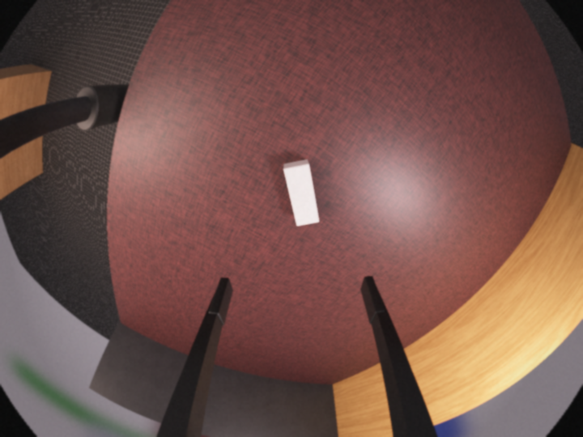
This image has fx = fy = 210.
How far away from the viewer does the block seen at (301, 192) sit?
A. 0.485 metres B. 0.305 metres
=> B
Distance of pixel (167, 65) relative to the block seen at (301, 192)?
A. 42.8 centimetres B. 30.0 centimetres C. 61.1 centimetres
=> B
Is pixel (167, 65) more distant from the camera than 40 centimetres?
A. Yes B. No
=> B
